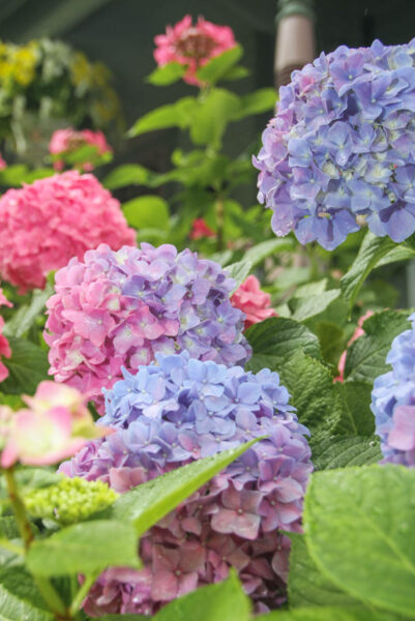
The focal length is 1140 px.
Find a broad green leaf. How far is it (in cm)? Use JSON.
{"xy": [169, 490], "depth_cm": 70.7}
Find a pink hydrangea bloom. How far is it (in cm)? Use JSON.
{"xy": [138, 314], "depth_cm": 97.3}
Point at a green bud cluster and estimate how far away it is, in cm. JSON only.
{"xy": [69, 500], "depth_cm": 70.7}
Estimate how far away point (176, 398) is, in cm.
80.5
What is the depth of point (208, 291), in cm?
98.9
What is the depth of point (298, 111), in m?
0.94
